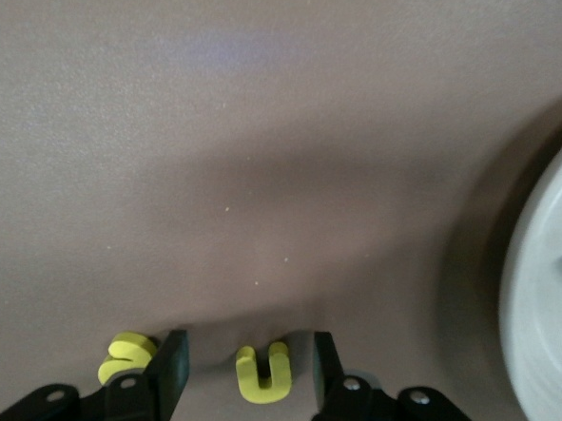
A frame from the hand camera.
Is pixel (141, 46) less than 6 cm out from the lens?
no
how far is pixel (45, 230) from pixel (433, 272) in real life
16.3 cm
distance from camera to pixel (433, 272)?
16.0 cm
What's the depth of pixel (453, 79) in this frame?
14.7 cm
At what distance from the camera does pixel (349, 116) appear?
14.7 cm
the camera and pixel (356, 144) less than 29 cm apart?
yes
